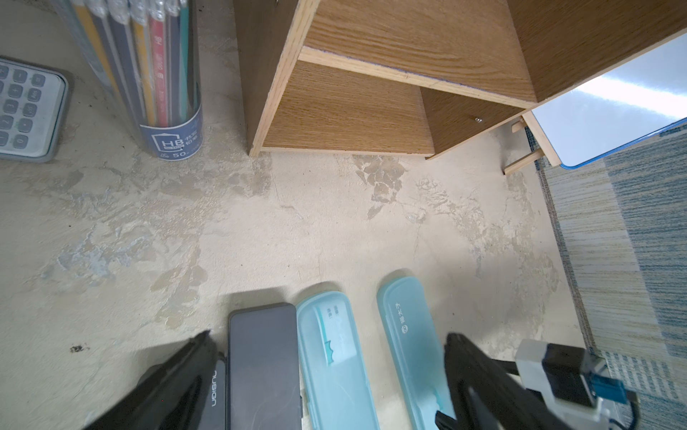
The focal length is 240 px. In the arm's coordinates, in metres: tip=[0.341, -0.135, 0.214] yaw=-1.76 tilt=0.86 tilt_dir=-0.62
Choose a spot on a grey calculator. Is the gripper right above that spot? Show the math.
Grey calculator: at (48, 87)
Where the gripper would land: (257, 308)
Error right in the image ≈ -0.200 m
Error up in the image ≈ 0.183 m
Image right, in the arm's axes = (cos(yaw), sin(yaw)) = (cos(-1.76), sin(-1.76)) = (-0.188, -0.982)
Image up, in the arm's axes = (-sin(yaw), cos(yaw)) = (0.982, -0.188)
Move = error right × image right + error up × image up = -0.200 × (-0.188, -0.982) + 0.183 × (0.982, -0.188) = (0.217, 0.162) m
Target = tip + move = (0.341, -0.135) + (0.217, 0.162) = (0.558, 0.027) m
Length of the move = √(0.217² + 0.162²) = 0.271 m
Lined up (within 0.02 m)? 0.271 ≥ 0.02, so no
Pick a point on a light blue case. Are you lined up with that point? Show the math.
Light blue case: at (404, 309)
Where the gripper would land: (257, 308)
Error right in the image ≈ 0.197 m
Error up in the image ≈ -0.008 m
Image right, in the arm's axes = (cos(yaw), sin(yaw)) = (cos(-1.76), sin(-1.76)) = (-0.188, -0.982)
Image up, in the arm's axes = (-sin(yaw), cos(yaw)) = (0.982, -0.188)
Move = error right × image right + error up × image up = 0.197 × (-0.188, -0.982) + (-0.008) × (0.982, -0.188) = (-0.045, -0.192) m
Target = tip + move = (0.341, -0.135) + (-0.045, -0.192) = (0.296, -0.327) m
Length of the move = √((-0.045)² + (-0.192)²) = 0.197 m
Lined up (within 0.02 m)? 0.197 ≥ 0.02, so no
